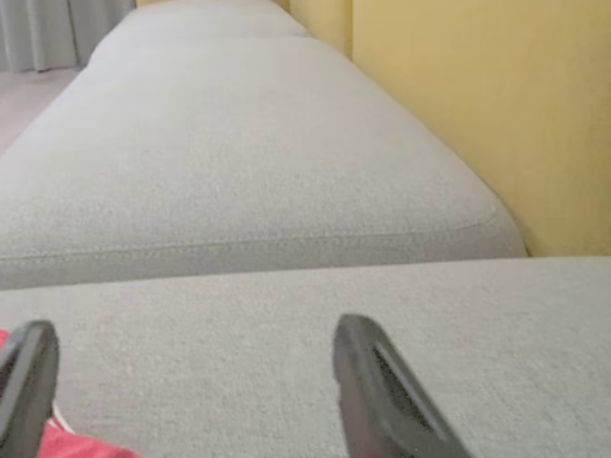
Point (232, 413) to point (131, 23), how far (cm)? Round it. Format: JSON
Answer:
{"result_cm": 213}
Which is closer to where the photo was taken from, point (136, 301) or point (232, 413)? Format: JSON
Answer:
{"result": "point (232, 413)"}
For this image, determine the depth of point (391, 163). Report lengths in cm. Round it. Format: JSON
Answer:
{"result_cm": 71}
